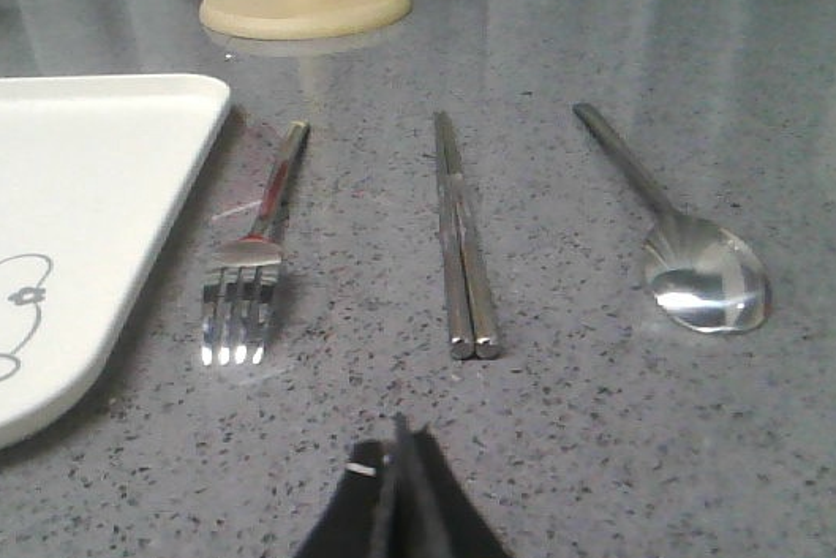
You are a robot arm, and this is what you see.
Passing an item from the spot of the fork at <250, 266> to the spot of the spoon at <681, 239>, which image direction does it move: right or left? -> right
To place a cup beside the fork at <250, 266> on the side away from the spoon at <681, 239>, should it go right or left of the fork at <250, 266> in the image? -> left
